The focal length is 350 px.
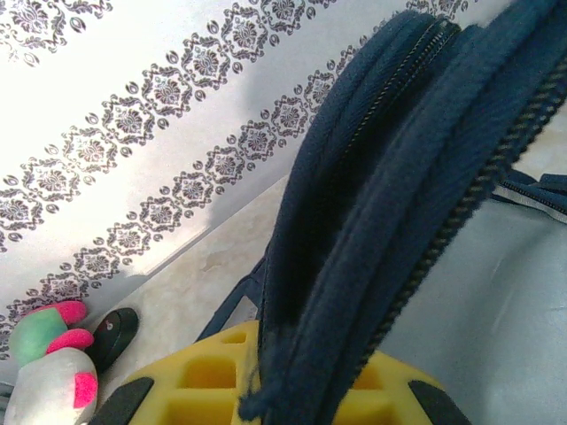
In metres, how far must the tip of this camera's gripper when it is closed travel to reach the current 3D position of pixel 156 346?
0.425

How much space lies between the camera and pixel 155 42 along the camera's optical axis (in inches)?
15.54

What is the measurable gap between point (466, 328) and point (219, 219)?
0.398 m

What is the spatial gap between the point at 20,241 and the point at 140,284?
6.86 inches

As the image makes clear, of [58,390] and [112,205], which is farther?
[112,205]

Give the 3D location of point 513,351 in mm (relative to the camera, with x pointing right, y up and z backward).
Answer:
(144, -83, -211)

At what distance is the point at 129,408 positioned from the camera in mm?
55

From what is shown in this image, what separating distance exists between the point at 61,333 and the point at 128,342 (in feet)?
0.293

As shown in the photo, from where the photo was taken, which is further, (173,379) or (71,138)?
(71,138)

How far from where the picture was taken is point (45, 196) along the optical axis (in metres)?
0.432

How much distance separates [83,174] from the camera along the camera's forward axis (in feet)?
1.436

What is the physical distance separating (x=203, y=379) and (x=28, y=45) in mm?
418

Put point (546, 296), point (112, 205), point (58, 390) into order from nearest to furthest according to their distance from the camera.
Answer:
point (546, 296) → point (58, 390) → point (112, 205)

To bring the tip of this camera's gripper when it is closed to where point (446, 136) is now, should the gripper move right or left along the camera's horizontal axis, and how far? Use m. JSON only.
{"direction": "right", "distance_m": 0.022}

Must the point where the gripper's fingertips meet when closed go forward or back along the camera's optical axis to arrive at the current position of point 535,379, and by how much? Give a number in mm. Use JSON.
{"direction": "forward", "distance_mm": 104}

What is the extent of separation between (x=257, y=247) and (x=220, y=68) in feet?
0.785

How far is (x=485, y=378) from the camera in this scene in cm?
21.5

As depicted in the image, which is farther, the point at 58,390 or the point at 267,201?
the point at 267,201

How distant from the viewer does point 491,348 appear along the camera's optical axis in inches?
8.67

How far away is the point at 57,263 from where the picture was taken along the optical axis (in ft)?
1.592

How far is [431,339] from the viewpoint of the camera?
250 millimetres

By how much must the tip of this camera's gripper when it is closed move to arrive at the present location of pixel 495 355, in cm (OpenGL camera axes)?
(13.6, -5.4, -12.2)

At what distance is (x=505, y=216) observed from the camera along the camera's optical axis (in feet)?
0.804

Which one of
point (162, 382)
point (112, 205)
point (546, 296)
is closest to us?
point (162, 382)

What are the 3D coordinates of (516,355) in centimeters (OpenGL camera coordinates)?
(14.5, -8.5, -20.8)

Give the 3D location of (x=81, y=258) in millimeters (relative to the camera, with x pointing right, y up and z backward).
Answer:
(-283, -63, -498)

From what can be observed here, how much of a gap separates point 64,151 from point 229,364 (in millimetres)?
435
